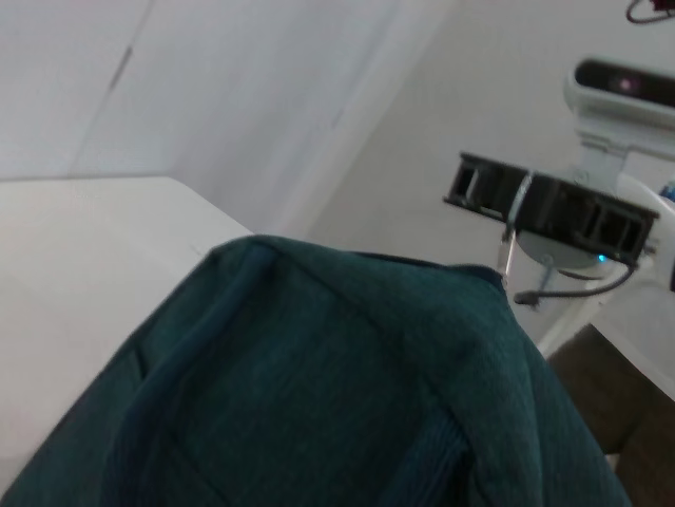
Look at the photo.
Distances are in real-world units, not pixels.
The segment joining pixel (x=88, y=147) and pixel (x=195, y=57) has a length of 159 millimetres.
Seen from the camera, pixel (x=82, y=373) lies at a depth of 408 millimetres.
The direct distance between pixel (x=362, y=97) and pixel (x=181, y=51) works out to 748 millimetres.
